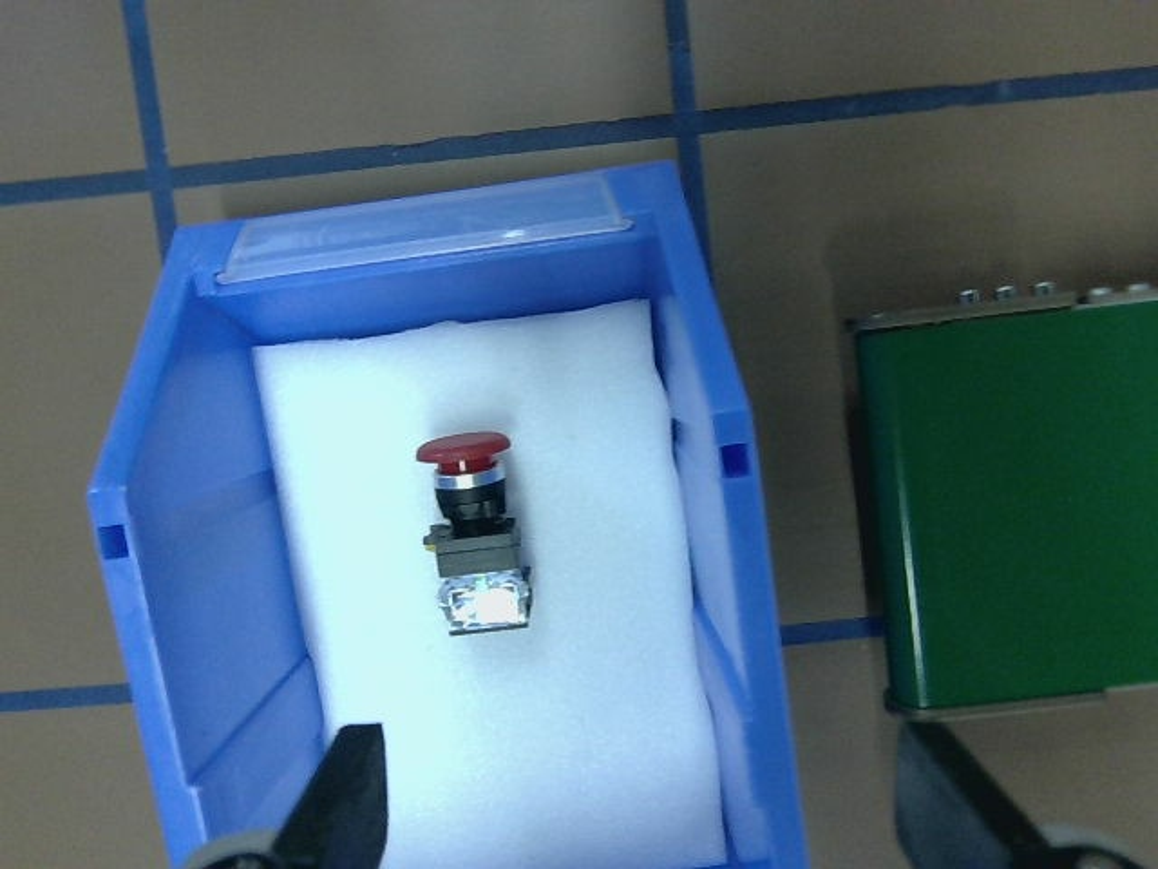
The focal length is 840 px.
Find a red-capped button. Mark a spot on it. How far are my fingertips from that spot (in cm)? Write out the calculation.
Where the fingertips would meet: pixel (648, 739), depth ~ 16.0 cm
Red-capped button: pixel (460, 453), depth ~ 32.4 cm
Ahead = object depth - fingertip depth = 32.4 - 16.0 = 16.4 cm
Right of the fingertips ~ -6.0 cm
Down from the fingertips ~ -5.1 cm
Straight-line distance = sqrt(ahead**2 + right**2 + down**2) = sqrt(16.4**2 + (-6.0)**2 + (-5.1)**2) = 18.2 cm
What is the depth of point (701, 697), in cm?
36.8
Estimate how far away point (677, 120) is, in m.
0.38
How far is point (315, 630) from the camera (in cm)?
36.9
